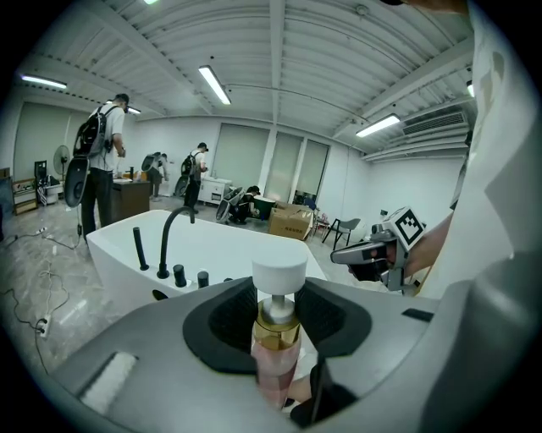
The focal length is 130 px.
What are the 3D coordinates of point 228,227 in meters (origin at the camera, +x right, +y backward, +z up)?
(-0.381, -1.081, -0.110)

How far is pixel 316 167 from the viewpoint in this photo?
3.674 metres

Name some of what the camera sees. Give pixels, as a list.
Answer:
- pink bottle (277, 350)

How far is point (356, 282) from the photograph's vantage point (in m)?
1.568

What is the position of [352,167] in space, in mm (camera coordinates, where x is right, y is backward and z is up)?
(2527, -3480, 1492)

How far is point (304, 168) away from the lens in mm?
3691

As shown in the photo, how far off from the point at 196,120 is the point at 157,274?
15.663ft

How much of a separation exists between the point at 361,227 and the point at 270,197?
9.262 ft

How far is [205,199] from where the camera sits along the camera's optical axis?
3.358m

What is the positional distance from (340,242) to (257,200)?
2358 mm

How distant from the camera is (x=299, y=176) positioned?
3.750 metres

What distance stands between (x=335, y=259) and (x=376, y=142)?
13.914ft

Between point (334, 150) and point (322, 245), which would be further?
point (334, 150)

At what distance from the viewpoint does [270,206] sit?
3.322 metres

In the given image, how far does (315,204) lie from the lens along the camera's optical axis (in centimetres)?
382.5

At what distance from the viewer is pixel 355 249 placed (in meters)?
0.217

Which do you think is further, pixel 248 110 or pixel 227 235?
pixel 248 110

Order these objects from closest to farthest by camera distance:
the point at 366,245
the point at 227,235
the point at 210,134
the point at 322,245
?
the point at 366,245
the point at 227,235
the point at 322,245
the point at 210,134
